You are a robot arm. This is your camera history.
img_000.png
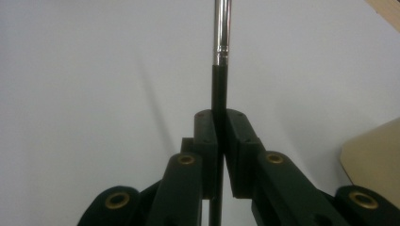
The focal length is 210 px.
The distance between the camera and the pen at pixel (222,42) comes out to 3.4 inches.
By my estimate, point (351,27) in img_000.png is 10.7 inches from the camera.
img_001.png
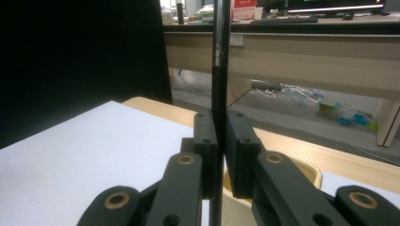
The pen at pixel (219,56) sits 3.6 inches from the camera.
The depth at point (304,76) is 54.7 inches.
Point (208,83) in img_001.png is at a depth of 96.0 inches.
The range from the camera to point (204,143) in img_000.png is 2.9 inches.
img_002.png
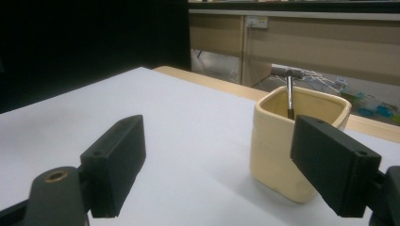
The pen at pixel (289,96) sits 10.0 inches from the camera.
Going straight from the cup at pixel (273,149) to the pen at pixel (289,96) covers 2.9 inches.
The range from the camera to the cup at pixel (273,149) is 8.8 inches.
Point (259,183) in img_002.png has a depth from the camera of 10.7 inches.
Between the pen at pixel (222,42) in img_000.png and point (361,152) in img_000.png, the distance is 6.1 inches.
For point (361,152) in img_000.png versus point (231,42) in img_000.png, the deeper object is point (231,42) in img_000.png.
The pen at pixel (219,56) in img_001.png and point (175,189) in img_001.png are 2.4 inches apart.
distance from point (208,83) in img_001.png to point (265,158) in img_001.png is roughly 94.5 inches
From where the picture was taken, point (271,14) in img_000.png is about 10.7 inches away.
